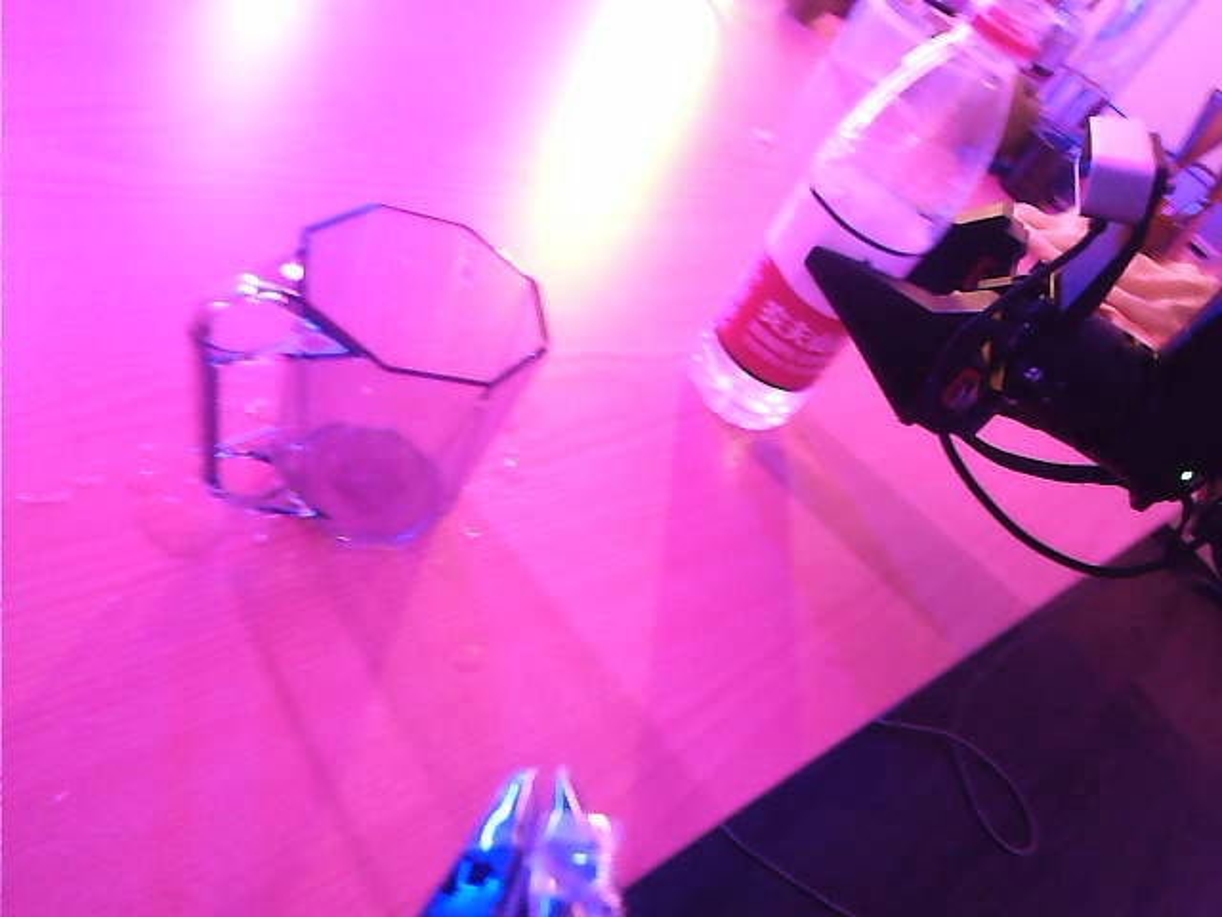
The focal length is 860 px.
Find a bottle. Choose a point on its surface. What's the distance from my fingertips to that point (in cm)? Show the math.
Where the fingertips would meet: at (542, 808), depth: about 9.5 cm
Bottle: at (905, 157), depth: about 36.8 cm
Forward = object depth - fingertip depth = 36.8 - 9.5 = 27.3 cm
Right of the fingertips: about 12.7 cm
Down from the fingertips: about -16.6 cm
Total distance = sqrt(forward^2 + right^2 + down^2) = sqrt(27.3^2 + 12.7^2 + (-16.6)^2) = 34.4 cm
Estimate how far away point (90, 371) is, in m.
0.33
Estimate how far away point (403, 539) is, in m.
0.33
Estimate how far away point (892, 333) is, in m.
0.39
